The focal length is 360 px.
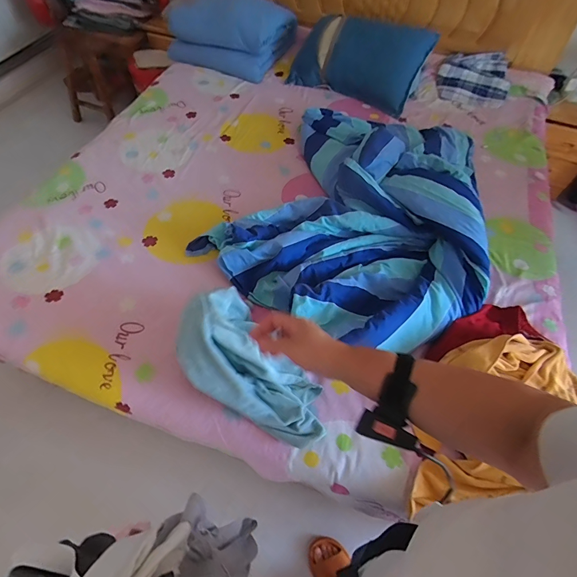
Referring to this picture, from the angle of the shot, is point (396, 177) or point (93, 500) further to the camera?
point (93, 500)

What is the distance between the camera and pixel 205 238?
1113mm

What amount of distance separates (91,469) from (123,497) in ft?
0.564

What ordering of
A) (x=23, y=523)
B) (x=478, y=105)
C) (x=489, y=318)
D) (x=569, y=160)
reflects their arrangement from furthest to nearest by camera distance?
(x=569, y=160) → (x=478, y=105) → (x=23, y=523) → (x=489, y=318)

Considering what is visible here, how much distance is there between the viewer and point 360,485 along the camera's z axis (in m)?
0.786

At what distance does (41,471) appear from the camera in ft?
4.656

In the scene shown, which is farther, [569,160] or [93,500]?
[569,160]

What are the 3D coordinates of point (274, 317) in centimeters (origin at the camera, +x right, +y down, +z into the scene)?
(-2.0, 4.2, 51.4)

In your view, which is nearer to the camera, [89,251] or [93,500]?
[89,251]

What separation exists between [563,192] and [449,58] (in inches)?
37.72

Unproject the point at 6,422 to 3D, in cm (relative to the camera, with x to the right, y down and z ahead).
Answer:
(-112.1, 53.4, 142.4)

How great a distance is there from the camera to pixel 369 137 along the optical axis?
50.85 inches

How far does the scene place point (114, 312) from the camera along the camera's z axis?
3.270 feet

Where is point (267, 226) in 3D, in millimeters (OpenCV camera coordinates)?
(-68, -194, 1129)

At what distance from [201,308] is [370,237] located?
1.960 feet

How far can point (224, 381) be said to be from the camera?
77.6cm

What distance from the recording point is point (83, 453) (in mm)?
1461

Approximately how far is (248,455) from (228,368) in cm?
21.9

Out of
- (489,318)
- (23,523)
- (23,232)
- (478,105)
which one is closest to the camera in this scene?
(489,318)

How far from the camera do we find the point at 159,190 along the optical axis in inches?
51.40

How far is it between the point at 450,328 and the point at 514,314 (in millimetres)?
248

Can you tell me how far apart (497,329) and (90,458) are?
157.4 cm

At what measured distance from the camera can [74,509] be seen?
138.8cm
